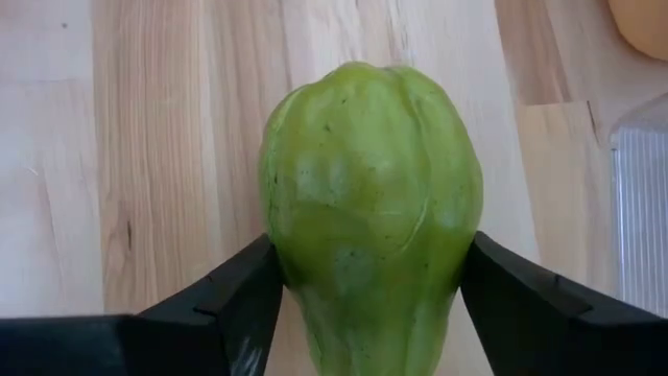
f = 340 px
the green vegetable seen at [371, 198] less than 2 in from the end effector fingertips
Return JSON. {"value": true}
